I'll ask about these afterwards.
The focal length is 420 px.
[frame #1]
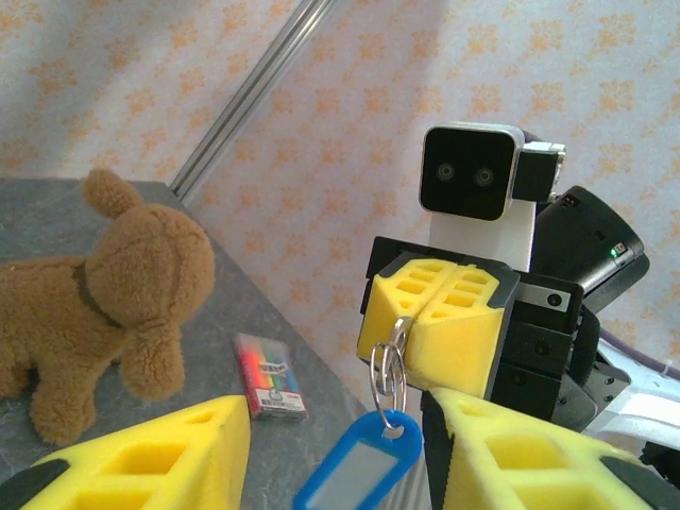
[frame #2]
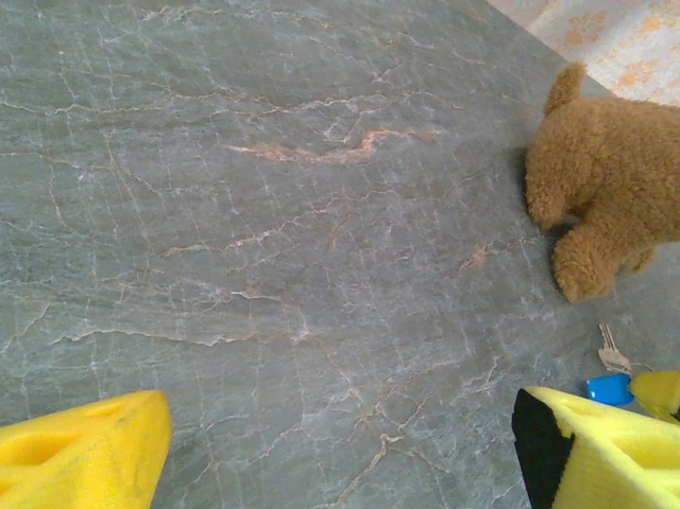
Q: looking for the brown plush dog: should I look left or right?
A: right
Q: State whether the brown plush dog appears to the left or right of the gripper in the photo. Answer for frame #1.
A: left
